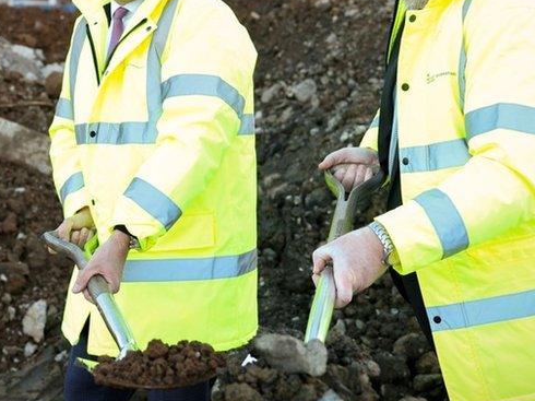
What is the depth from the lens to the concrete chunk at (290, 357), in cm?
231.4
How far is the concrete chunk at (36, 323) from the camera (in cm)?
491.0
